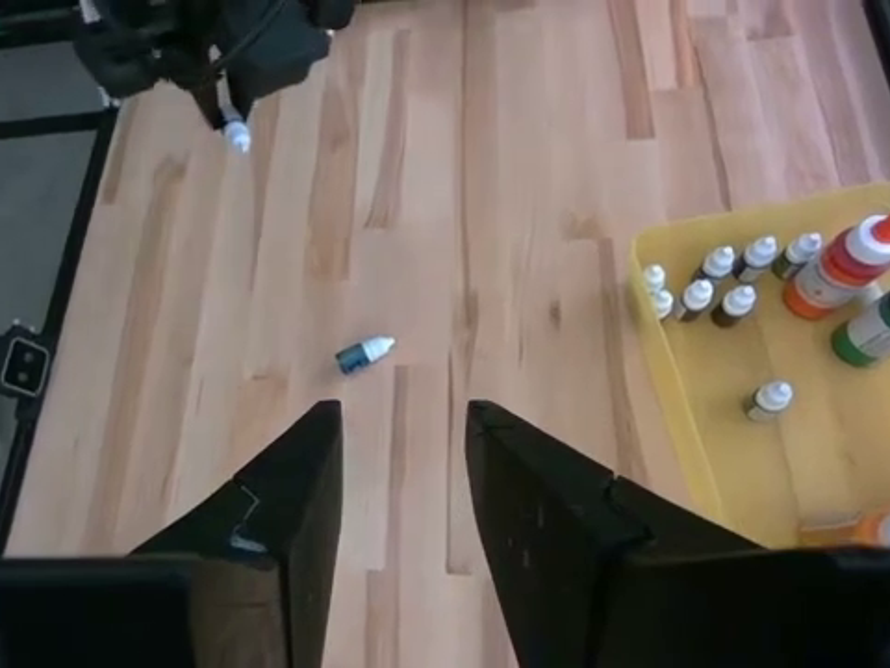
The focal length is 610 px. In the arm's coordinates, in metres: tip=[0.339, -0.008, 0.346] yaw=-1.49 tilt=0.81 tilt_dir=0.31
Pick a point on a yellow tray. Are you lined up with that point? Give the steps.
Yellow tray: pixel (853, 455)
Where the gripper would land if it went straight down: (490, 557)
Gap right in the picture ≈ 0.248 m
Gap up in the picture ≈ 0.060 m
Picture right, in the arm's axes = (cos(yaw), sin(yaw)) = (cos(-1.49), sin(-1.49)) = (0.081, -0.997)
Picture up, in the arm's axes = (-sin(yaw), cos(yaw)) = (0.997, 0.081)
Move = gap right · picture right + gap up · picture up = 0.248 · (0.081, -0.997) + 0.060 · (0.997, 0.081) = (0.080, -0.242) m
Target = tip + move = (0.339, -0.008) + (0.080, -0.242) = (0.419, -0.250) m
Distance to move = √(0.080² + (-0.242)²) = 0.255 m
Lined up (within 0.02 m)? 0.255 ≥ 0.02, so no
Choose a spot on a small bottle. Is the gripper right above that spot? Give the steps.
Small bottle: pixel (735, 307)
Where the gripper would land if it went straight down: (490, 557)
Gap right in the picture ≈ 0.186 m
Gap up in the picture ≈ 0.161 m
Picture right, in the arm's axes = (cos(yaw), sin(yaw)) = (cos(-1.49), sin(-1.49)) = (0.081, -0.997)
Picture up, in the arm's axes = (-sin(yaw), cos(yaw)) = (0.997, 0.081)
Move = gap right · picture right + gap up · picture up = 0.186 · (0.081, -0.997) + 0.161 · (0.997, 0.081) = (0.176, -0.172) m
Target = tip + move = (0.339, -0.008) + (0.176, -0.172) = (0.515, -0.180) m
Distance to move = √(0.176² + (-0.172)²) = 0.246 m
Lined up (within 0.02 m)? 0.246 ≥ 0.02, so no
